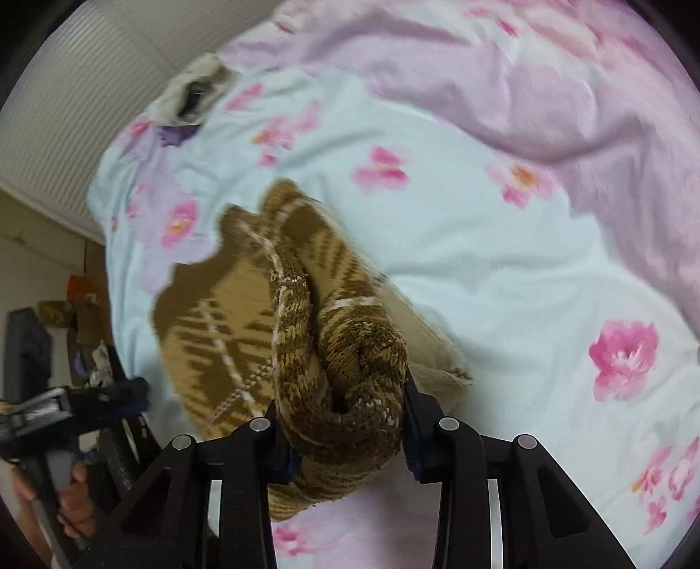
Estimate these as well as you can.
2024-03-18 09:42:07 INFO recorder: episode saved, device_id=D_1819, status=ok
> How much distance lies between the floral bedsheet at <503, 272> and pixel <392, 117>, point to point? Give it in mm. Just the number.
176
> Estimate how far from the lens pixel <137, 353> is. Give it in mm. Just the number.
284
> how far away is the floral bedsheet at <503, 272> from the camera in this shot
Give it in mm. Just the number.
169
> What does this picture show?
A black two-jawed gripper is holding a bunched-up brown patterned knitted item above a bed with flower-printed bedding, while a hand holds another black device at the left.
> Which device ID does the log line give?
The device ID in the log line is D_1819.
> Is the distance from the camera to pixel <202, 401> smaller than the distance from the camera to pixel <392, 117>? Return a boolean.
True
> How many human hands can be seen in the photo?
One hand
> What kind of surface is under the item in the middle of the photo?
It is a bed covered with pale blue and pink fabric printed with flowers.
